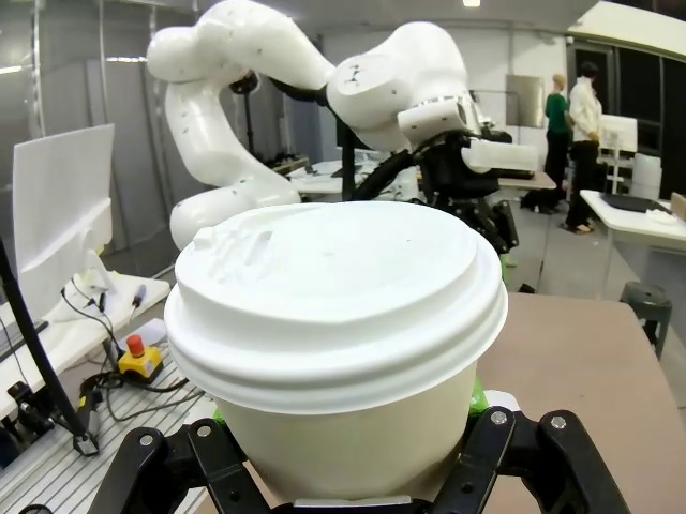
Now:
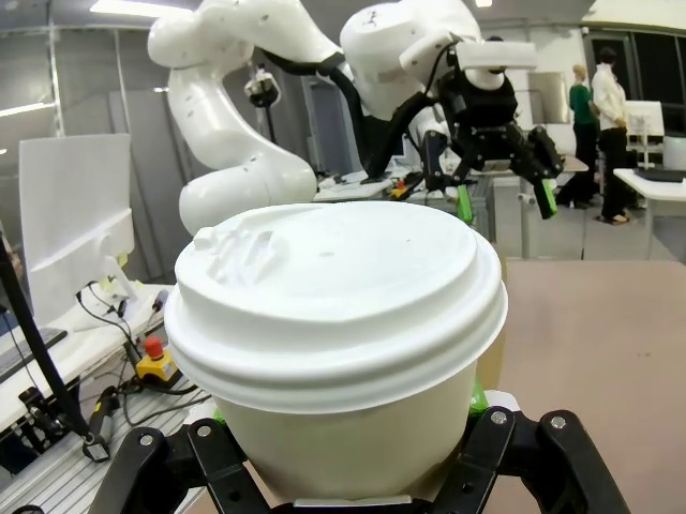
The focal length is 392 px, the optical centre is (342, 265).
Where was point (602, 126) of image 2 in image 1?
[575, 138]
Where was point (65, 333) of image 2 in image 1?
[47, 324]
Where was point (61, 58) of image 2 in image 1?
[44, 25]
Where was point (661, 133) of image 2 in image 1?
[634, 149]
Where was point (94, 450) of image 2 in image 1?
[85, 445]
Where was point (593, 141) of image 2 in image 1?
[564, 150]
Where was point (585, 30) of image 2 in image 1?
[570, 40]
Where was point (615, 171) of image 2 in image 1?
[582, 193]
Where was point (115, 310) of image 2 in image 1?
[95, 303]
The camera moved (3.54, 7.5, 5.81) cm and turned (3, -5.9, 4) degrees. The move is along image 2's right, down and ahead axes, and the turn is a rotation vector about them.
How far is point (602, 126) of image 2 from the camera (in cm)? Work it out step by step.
Same point in image 1: (575, 138)
Lens distortion: too large to triangulate
Estimated depth ≈ 308.8 cm
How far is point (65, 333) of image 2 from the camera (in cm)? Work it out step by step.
Same point in image 1: (47, 324)
Lens distortion: too large to triangulate
Estimated depth ≈ 81.8 cm
